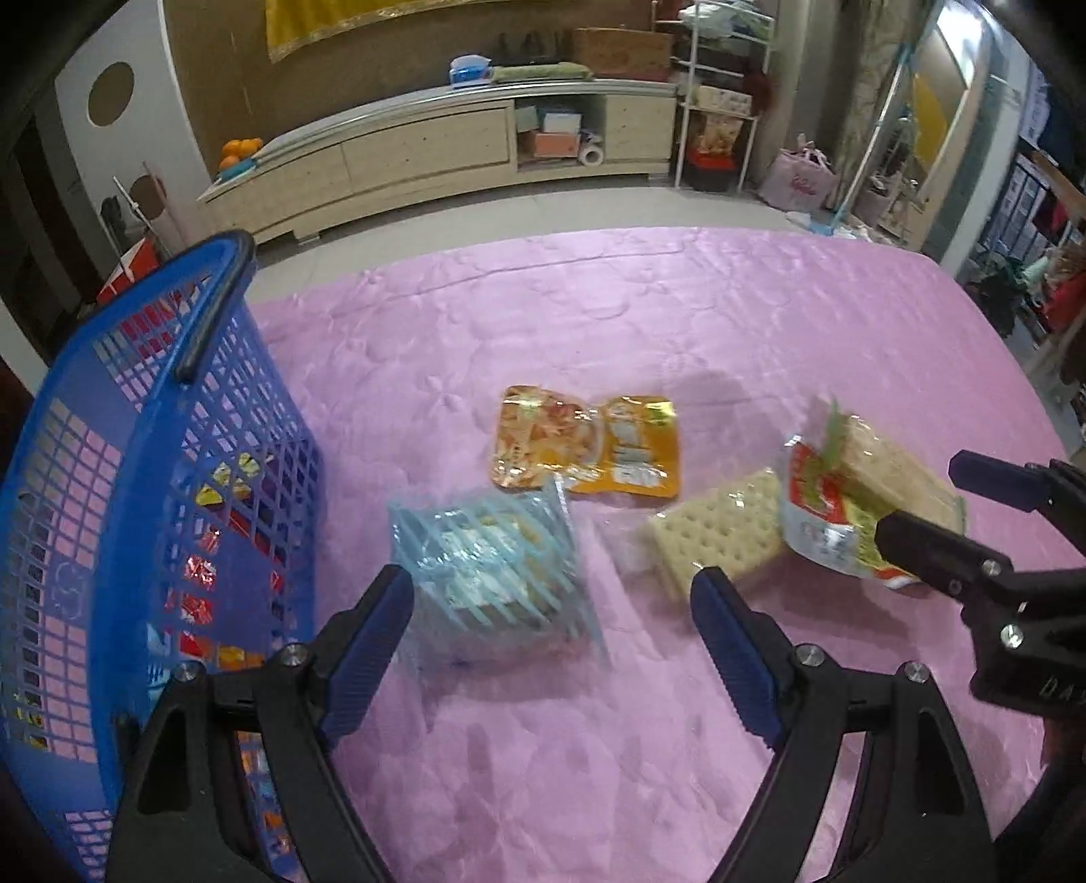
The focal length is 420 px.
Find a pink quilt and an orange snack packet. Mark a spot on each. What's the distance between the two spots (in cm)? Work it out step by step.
Pink quilt: pixel (544, 771), depth ≈ 13.1 cm
Orange snack packet: pixel (620, 443), depth ≈ 20.3 cm
Gap in the image plane ≈ 13.7 cm
Depth gap = 20.3 - 13.1 = 7.2 cm
Distance = √(gap in the image plane² + depth gap²) = √(13.7² + 7.2²) = 15.5 cm
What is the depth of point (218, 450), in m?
0.099
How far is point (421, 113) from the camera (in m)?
0.926
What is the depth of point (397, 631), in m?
0.097
